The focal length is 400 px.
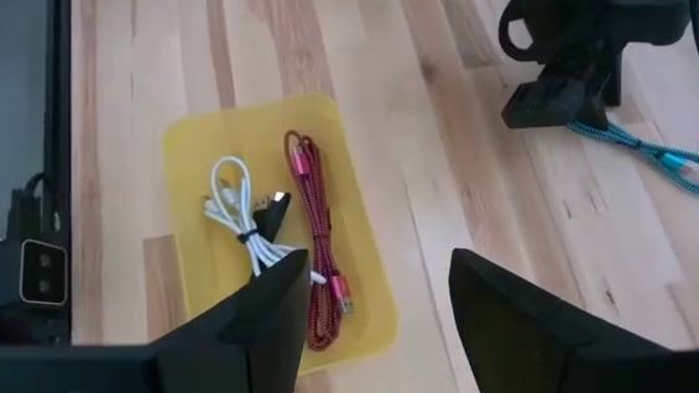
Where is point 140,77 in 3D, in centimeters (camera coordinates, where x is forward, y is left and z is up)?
(37.1, 19.7, 11.2)

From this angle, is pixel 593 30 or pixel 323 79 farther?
pixel 323 79

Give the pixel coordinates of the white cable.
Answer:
[243,215]

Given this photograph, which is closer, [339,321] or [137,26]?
[339,321]

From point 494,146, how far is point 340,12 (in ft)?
0.673

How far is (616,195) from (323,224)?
26.7 cm

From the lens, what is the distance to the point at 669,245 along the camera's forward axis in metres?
0.351

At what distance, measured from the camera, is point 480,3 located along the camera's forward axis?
1.396 feet

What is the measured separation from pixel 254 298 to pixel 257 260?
23.5 centimetres

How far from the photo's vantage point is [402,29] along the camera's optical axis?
1.339 ft

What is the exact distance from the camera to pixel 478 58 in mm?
402

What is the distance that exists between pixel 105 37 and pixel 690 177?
57.2 cm

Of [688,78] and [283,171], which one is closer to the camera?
[283,171]

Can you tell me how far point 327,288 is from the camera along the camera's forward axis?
0.987 ft

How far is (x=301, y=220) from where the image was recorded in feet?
1.100

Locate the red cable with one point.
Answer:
(316, 266)

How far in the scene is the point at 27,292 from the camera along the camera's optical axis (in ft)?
0.845

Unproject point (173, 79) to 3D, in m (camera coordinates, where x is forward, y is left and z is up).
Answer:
(0.372, 0.166, 0.110)

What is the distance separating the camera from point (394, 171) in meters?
0.357
